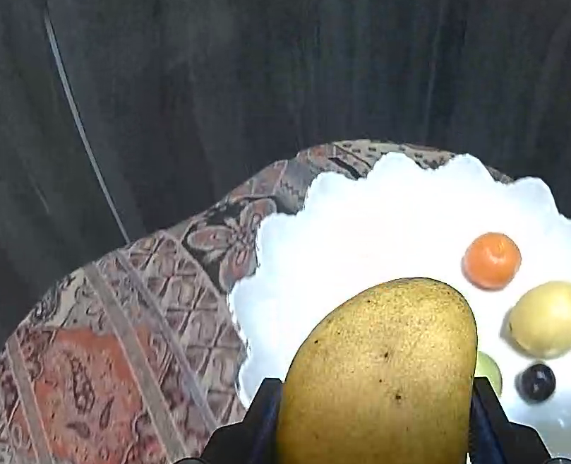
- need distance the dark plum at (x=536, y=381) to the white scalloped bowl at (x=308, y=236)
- Estimated: 0.193 m.
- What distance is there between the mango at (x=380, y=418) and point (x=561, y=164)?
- 0.464 m or so.
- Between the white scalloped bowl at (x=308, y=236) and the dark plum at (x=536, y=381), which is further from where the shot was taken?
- I think the white scalloped bowl.
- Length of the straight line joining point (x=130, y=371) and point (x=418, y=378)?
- Somewhere around 0.274 m.
